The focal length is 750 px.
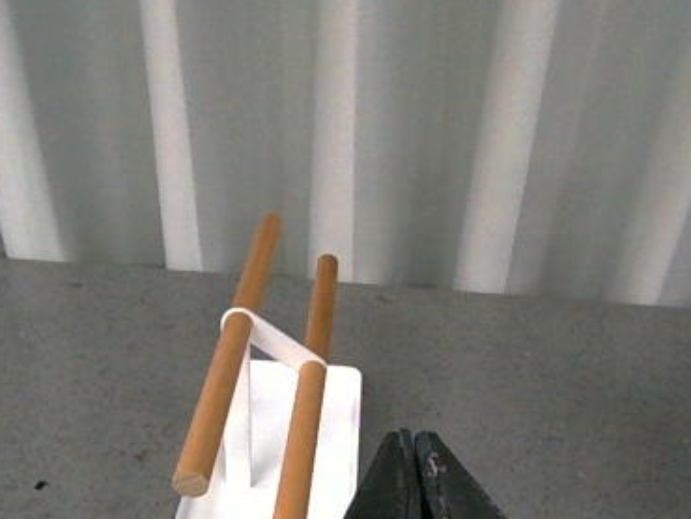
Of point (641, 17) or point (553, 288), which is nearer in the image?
point (641, 17)

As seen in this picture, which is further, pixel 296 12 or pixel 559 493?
pixel 296 12

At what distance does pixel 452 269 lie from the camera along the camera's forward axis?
692 millimetres

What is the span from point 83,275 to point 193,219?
0.403 ft

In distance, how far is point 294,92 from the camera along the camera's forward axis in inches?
24.61

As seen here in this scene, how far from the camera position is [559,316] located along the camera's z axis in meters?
0.670

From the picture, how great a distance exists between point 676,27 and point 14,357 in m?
0.573

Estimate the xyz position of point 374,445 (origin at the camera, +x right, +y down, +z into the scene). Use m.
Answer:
(0.019, 0.126, 0.500)

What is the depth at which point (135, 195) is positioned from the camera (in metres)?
0.677

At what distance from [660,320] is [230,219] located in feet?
1.308

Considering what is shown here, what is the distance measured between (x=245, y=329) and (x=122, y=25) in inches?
13.41

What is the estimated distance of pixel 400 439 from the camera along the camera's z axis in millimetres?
94

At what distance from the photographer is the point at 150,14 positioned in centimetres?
57.8

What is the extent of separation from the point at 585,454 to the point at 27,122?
0.515m

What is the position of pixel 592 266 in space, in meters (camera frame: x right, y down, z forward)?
(0.226, 0.007, 0.687)

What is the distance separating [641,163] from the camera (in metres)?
0.638

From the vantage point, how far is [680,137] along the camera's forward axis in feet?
2.025

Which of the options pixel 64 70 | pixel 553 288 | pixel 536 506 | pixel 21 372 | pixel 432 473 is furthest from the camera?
pixel 553 288

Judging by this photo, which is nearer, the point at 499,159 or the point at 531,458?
the point at 531,458

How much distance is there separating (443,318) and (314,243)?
0.441 feet

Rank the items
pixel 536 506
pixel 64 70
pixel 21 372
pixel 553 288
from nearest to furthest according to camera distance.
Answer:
pixel 536 506
pixel 21 372
pixel 64 70
pixel 553 288

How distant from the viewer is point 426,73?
0.612 meters

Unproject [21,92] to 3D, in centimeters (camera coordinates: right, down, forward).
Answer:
(-26.8, -13.8, 61.8)
